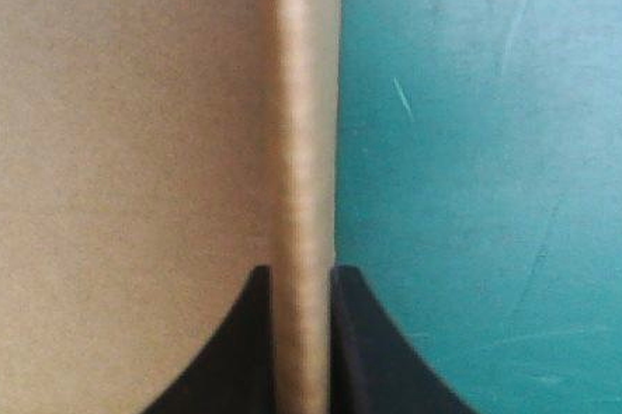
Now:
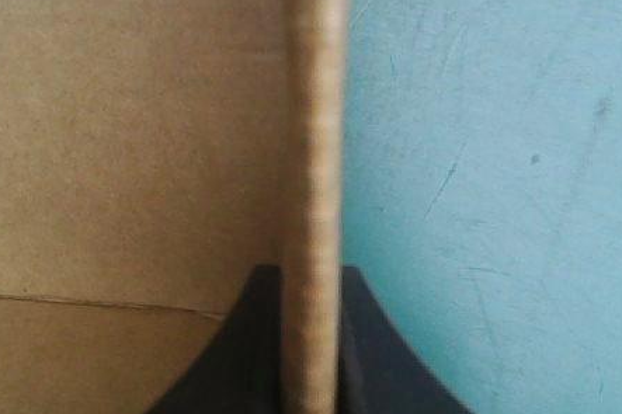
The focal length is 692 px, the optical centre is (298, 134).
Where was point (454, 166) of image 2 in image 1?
[540, 249]
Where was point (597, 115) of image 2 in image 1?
out of view
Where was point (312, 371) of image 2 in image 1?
moved
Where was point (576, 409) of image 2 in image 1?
out of view
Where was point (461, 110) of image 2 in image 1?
[540, 151]
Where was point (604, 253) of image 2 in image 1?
out of view
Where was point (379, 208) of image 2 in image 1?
[419, 335]
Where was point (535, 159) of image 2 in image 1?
out of view
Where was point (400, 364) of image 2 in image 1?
on the gripper
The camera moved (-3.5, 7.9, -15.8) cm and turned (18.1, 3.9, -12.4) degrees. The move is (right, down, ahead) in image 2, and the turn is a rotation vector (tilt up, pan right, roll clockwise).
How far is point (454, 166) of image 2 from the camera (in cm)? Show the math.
Match in image 1: (540, 249)
Lens distortion: small
Corrected for the turn = (540, 249) rotated by (-18.1, -3.9, 12.4) degrees = (456, 540)
Shift in y = 540 - 166 = 374 px
Pixels from centre = 540 - 134 = 406 px
Depth = (focal length * move down - pixels from centre * move ahead) / shift = (692 * 7.9 - 406 * (-15.8)) / 374 = (5466.8 - (-6414.8)) / 374 = 11881.6 / 374 = 31.8 cm
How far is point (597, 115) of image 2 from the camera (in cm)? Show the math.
Match in image 1: out of view, so can't triangulate
Estimated depth: about 31.5 cm
